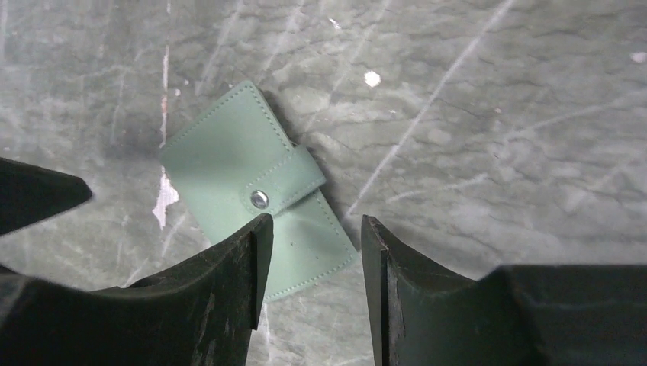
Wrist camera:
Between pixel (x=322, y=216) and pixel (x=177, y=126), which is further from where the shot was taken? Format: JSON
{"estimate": "pixel (x=177, y=126)"}

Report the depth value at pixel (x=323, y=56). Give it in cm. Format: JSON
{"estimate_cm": 15.6}

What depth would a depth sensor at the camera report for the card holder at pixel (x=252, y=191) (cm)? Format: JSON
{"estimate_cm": 16.9}

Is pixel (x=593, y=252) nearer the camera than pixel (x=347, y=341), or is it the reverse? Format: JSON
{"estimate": "pixel (x=593, y=252)"}

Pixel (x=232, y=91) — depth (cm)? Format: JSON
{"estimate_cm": 16.2}

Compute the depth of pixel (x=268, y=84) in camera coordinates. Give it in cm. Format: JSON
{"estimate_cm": 16.8}

